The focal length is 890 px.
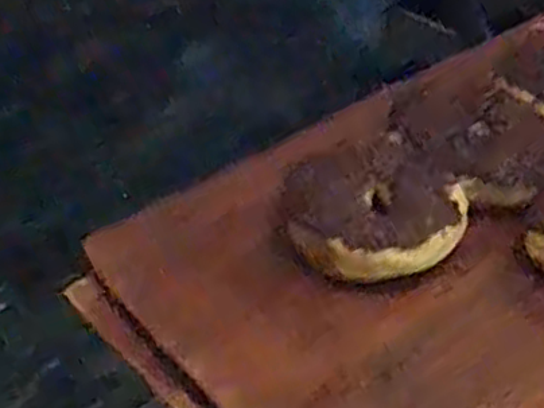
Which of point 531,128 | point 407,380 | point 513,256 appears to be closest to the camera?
point 407,380

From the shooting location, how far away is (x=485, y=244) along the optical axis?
461 millimetres

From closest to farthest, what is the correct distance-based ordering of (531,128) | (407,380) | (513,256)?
1. (407,380)
2. (513,256)
3. (531,128)

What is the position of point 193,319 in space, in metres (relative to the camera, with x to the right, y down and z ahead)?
(-0.038, 0.056, 0.437)

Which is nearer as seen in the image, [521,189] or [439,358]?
[439,358]

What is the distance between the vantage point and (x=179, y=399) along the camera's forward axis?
40.7 cm

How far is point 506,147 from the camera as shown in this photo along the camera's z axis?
49.4cm

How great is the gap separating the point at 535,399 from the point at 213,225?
189 millimetres

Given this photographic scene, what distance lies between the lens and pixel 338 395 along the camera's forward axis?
40.2 cm

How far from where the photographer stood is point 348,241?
430 millimetres

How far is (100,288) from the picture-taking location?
1.530ft

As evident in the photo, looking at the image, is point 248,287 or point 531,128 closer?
point 248,287

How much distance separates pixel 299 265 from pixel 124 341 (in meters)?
0.093

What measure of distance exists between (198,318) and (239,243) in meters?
0.050

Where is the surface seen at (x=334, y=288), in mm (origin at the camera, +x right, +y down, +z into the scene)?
(31, 42, 439)

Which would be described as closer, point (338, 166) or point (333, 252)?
point (333, 252)

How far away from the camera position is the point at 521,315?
0.434m

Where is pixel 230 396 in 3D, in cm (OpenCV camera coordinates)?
(-1.8, 8.7, 40.5)

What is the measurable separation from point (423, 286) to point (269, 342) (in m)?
0.084

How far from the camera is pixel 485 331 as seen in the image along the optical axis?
1.399 ft

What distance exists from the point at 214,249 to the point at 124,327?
0.061m

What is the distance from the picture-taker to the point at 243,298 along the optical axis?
0.442 metres

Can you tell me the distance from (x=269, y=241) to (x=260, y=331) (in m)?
0.053
